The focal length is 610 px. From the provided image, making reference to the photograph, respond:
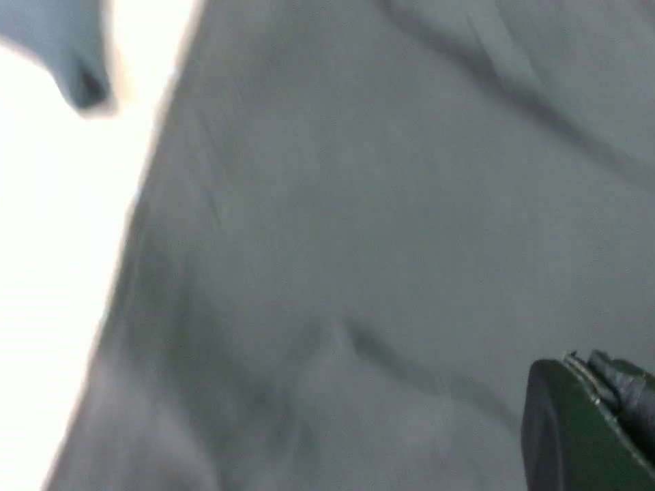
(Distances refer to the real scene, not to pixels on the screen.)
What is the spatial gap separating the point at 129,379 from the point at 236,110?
97 mm

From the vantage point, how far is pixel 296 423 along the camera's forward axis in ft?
0.726

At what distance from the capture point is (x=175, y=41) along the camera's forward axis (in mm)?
206

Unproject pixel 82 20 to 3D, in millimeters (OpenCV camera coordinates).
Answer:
(-74, -68, 190)

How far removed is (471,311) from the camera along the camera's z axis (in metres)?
0.236

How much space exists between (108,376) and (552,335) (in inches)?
6.59

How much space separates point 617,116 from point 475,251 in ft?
0.271

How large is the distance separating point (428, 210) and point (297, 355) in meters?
0.072

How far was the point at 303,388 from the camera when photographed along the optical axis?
22.1cm

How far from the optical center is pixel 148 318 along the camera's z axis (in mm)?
207

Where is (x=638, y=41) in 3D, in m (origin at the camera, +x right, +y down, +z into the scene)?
(0.126, -0.083, 0.249)

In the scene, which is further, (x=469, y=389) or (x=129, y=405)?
(x=469, y=389)

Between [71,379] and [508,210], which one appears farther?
[508,210]

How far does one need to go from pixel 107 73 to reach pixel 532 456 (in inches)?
6.57

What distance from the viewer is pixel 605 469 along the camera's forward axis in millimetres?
83

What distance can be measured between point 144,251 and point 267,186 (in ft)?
0.153

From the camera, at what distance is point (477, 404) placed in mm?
238

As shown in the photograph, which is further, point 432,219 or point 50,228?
point 432,219

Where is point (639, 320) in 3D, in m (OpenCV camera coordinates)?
(0.131, 0.032, 0.256)

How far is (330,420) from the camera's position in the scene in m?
0.224

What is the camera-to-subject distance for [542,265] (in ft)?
0.798
